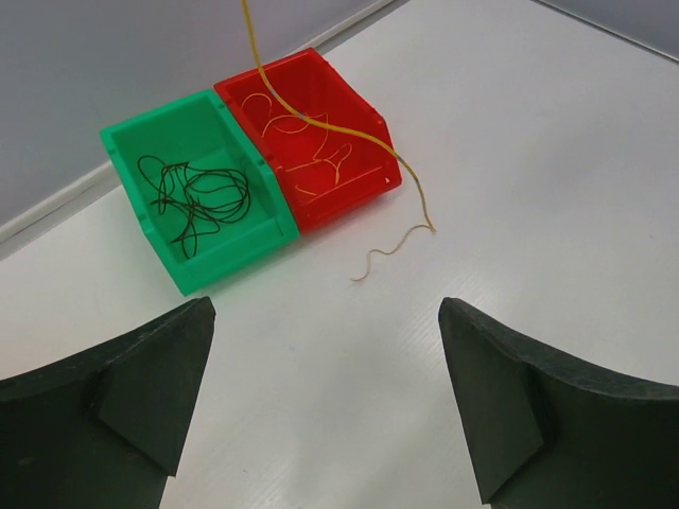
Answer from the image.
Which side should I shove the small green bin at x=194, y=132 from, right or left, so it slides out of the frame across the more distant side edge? left
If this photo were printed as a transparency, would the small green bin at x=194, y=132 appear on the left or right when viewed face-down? right
